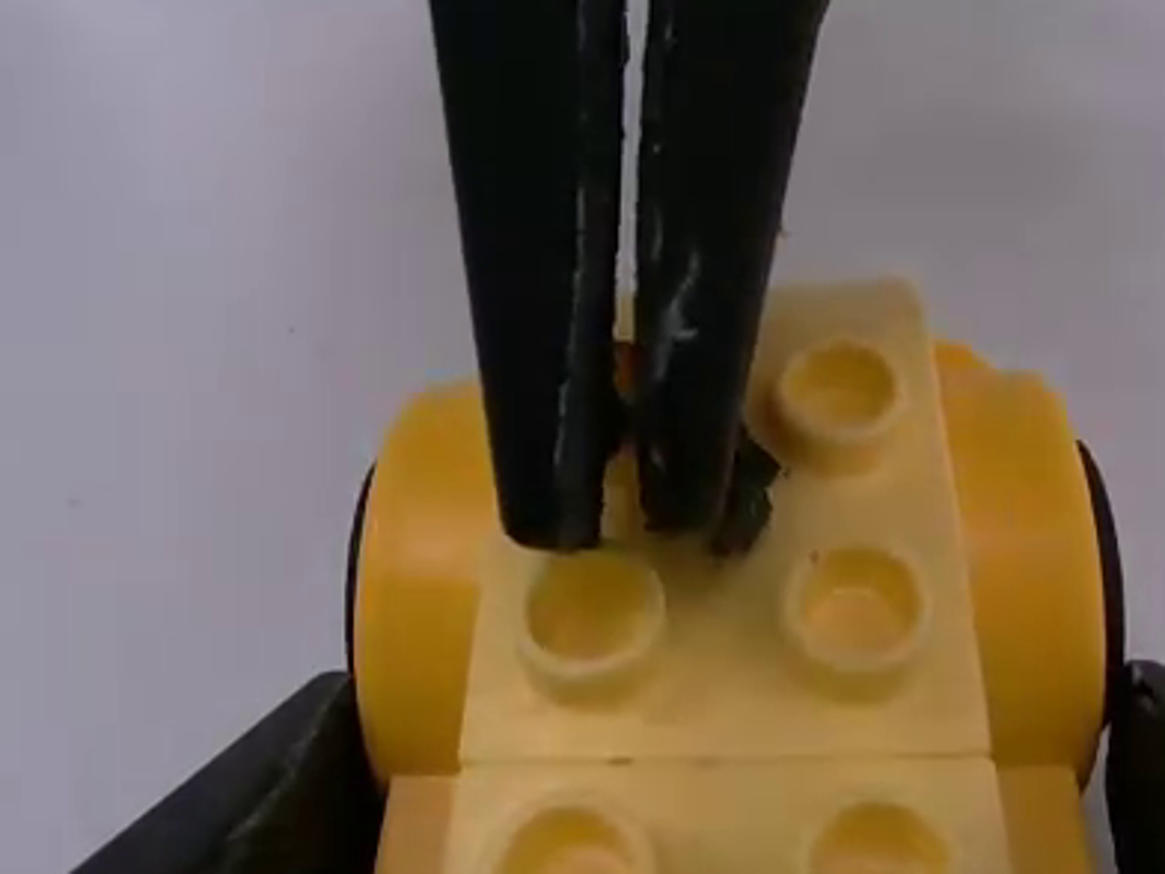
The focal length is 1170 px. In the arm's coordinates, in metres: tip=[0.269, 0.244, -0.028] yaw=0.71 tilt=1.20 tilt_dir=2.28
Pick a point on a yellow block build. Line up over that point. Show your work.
Yellow block build: at (726, 732)
Where the gripper would land: (746, 738)
Offset right in the picture: about -0.001 m
Offset up in the picture: about -0.011 m
Picture right, in the arm's axes = (cos(yaw), sin(yaw)) = (cos(0.71), sin(0.71)) = (0.758, 0.652)
Picture up, in the arm's axes = (-sin(yaw), cos(yaw)) = (-0.652, 0.758)
Move = offset right * picture right + offset up * picture up = -0.001 * (0.758, 0.652) + (-0.011) * (-0.652, 0.758) = (0.006, -0.009) m
New position = tip + move = (0.269, 0.244) + (0.006, -0.009) = (0.275, 0.235) m
Distance to move = sqrt(0.006^2 + (-0.009)^2) = 0.011 m
Lined up already (within 0.02 m)? 0.011 < 0.02, so yes
